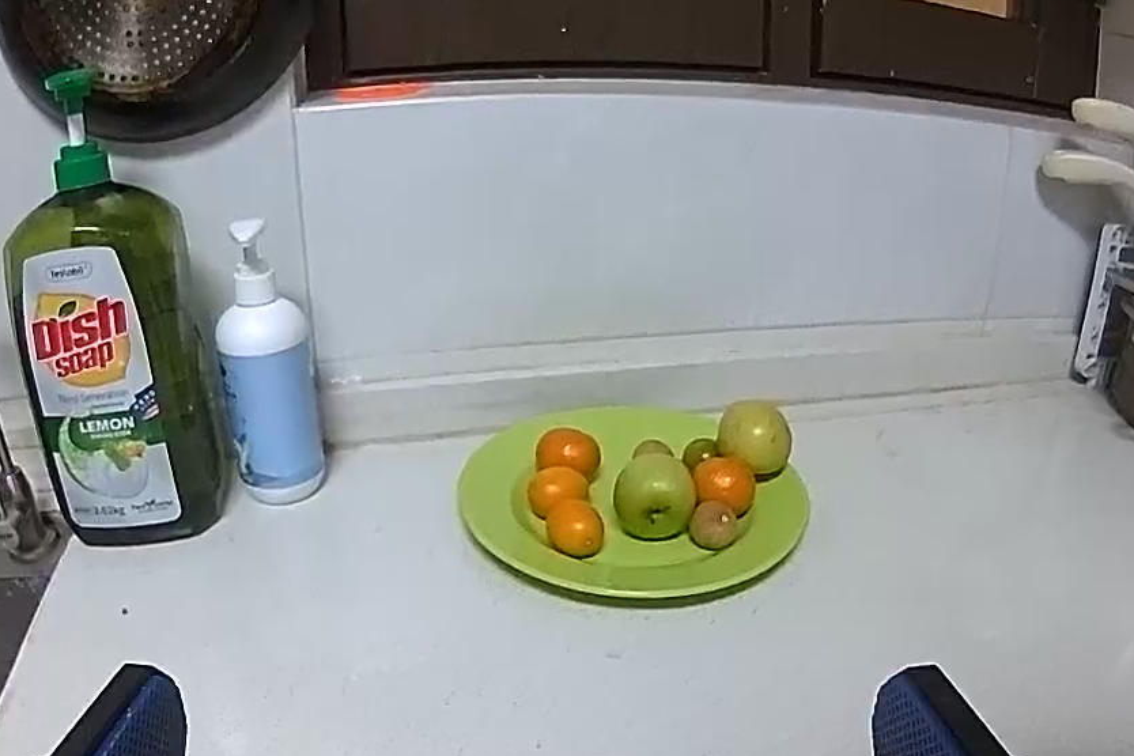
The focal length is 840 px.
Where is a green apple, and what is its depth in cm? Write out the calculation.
Pixel: (656, 495)
Opposite edges: (648, 454), (660, 539)
Apparent size = √((660 − 648)² + (539 − 454)²) = 86 px
Actual size ≈ 5.1 cm
Depth = focal length × actual size / apparent size = 840 × 5.1 / 86 = 49.8 cm
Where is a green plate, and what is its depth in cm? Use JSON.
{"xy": [632, 569], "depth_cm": 46.8}
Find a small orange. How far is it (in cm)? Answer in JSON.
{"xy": [724, 476], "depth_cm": 50.2}
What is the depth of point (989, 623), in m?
0.424
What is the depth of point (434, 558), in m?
0.497
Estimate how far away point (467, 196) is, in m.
0.572
